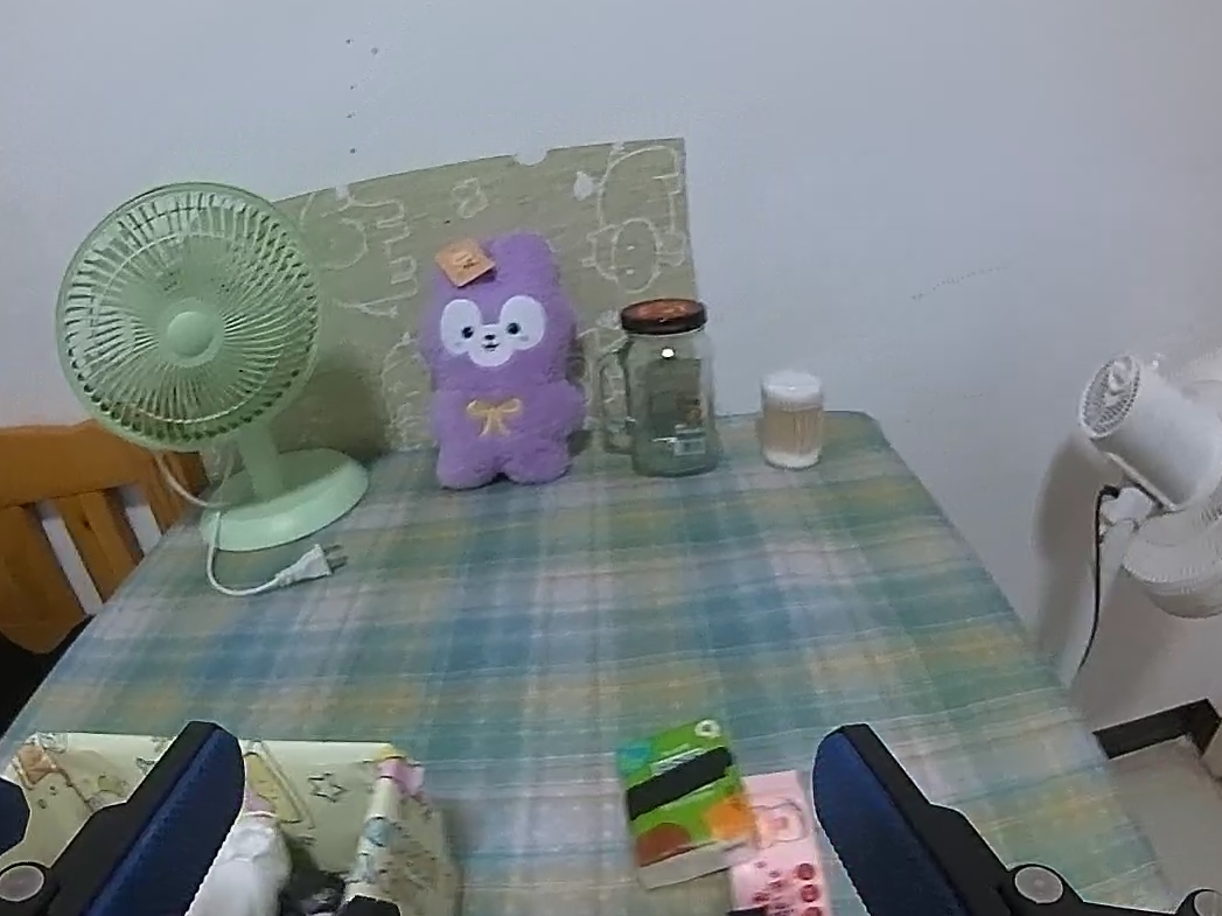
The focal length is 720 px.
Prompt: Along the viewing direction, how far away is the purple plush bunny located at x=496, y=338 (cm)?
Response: around 59.4cm

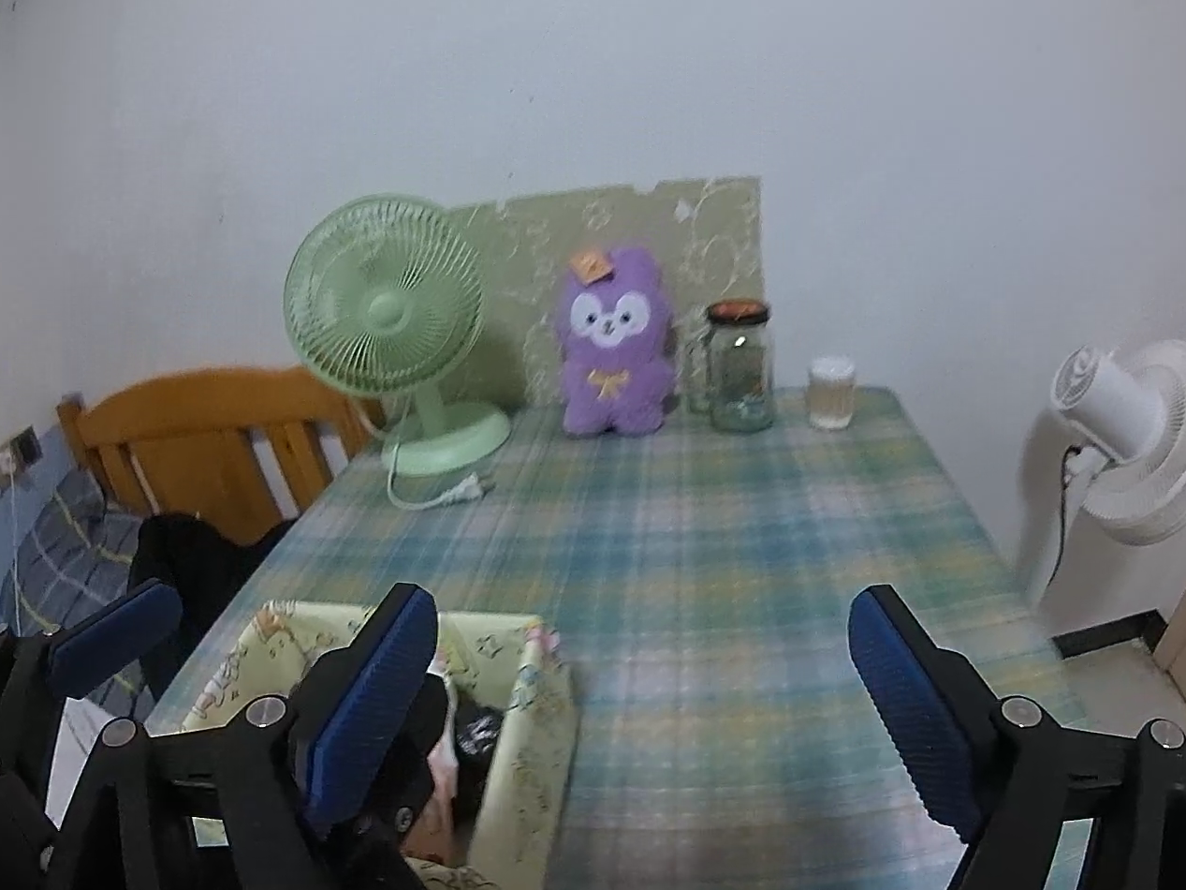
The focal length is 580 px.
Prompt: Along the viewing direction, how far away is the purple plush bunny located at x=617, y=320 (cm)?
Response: around 64.7cm

